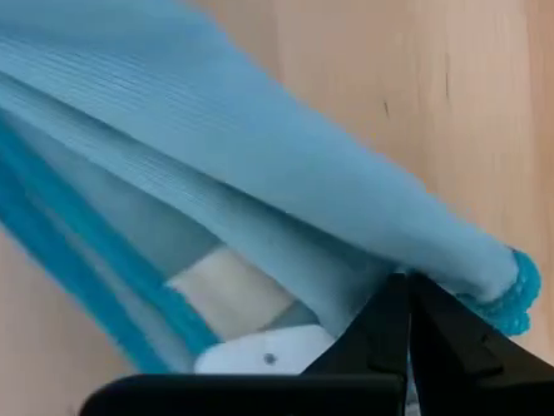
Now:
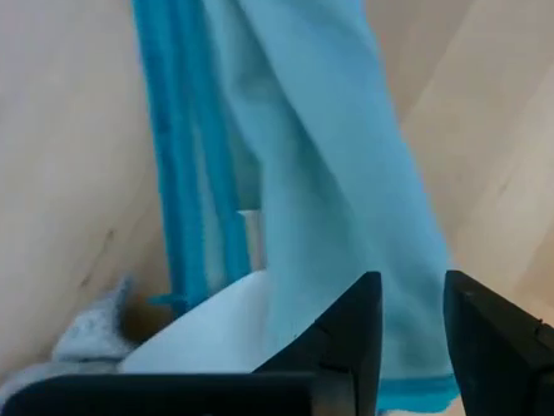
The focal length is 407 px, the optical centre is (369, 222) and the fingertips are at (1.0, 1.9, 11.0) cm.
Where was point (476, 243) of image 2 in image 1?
[455, 159]
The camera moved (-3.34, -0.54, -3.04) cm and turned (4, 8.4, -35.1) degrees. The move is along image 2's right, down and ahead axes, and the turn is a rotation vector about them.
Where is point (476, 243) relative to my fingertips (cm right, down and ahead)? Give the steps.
Same point in image 1: (455, 159)
Lens distortion: small
Without the rotation = (455, 159) rotated by (-4, -8.4, 35.1) degrees = (409, 229)
Parallax in x = 409 - 476 = -67 px
Pixels from centre = 409 - 369 = 40 px
Depth = (focal length * move right - pixels from centre * move ahead) / parallax = (407 * (-3.34) - 40 * (-3.04)) / (-67) = (-1359.38 - (-121.6)) / (-67) = -1237.78 / (-67) = 18.5 cm
Right of the camera = (x - centre x) * depth / focal length = (476 - 369) * 18.5 / 407 = 4.9 cm
Down from the camera = (y - centre y) * depth / focal length = (243 - 222) * 18.5 / 407 = 1.0 cm
From the fingertips = (right, down, depth) - fingertips = (4.9, 1.0, 18.5) - (1.0, 1.9, 11.0) = (3.9, -0.9, 7.5) cm
Between the fingers? no
